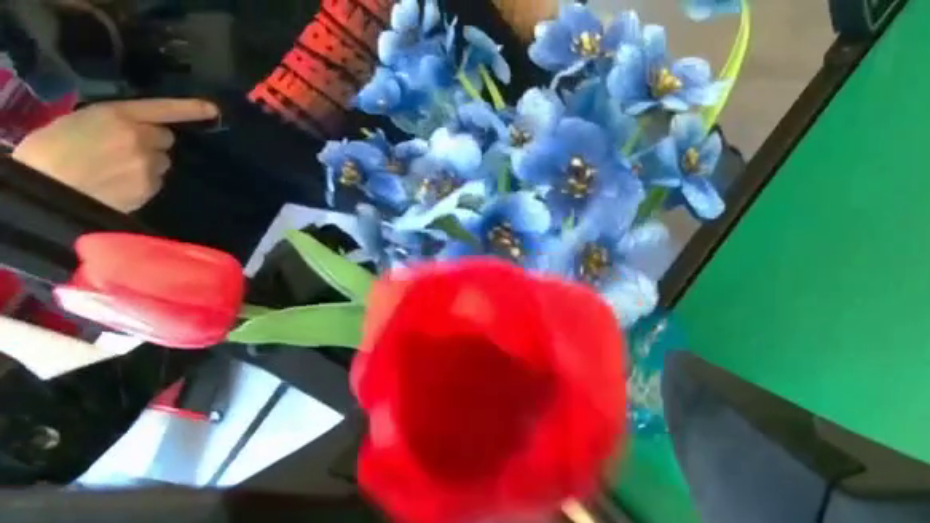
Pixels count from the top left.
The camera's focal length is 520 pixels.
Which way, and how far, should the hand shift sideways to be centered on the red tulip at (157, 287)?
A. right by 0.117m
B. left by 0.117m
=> B
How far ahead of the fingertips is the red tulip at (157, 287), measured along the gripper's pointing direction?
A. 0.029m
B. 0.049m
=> B
